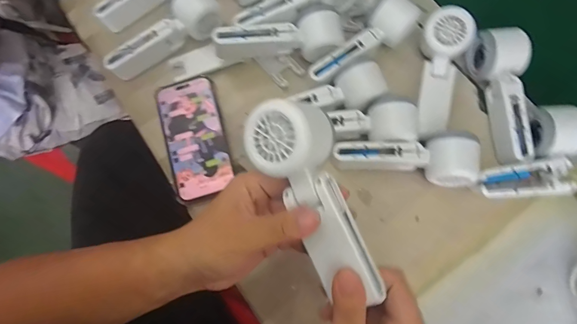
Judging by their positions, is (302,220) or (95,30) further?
(95,30)

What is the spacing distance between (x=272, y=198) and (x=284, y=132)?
70 mm

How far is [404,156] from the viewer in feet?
1.302

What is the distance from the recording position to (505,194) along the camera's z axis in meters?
0.386

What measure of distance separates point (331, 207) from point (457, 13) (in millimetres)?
322

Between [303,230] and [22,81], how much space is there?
61.1 centimetres

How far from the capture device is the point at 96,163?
51.0cm

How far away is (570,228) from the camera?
1.281 ft

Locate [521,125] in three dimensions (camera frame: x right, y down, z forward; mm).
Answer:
(275, -43, 402)

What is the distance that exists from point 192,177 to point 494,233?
1.231 ft

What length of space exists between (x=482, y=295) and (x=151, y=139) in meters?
0.451

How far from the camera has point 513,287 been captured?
0.393m

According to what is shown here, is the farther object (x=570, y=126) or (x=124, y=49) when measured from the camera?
(x=124, y=49)

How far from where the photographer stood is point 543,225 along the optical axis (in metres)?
0.397

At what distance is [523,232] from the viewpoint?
0.400 m

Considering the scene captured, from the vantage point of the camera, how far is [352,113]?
41.1cm

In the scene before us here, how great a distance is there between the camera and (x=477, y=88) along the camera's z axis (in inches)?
17.62

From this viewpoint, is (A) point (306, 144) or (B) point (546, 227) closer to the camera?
(A) point (306, 144)

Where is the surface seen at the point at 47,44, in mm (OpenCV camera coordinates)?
(-505, -247, 713)

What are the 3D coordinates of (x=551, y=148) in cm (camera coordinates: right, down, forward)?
(30.2, -1.5, 39.0)

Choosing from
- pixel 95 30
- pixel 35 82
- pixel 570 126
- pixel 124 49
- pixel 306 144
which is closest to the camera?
pixel 306 144

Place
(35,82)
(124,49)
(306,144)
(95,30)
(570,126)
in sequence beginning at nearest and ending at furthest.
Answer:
(306,144), (570,126), (124,49), (95,30), (35,82)

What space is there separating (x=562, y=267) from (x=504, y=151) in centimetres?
14.5
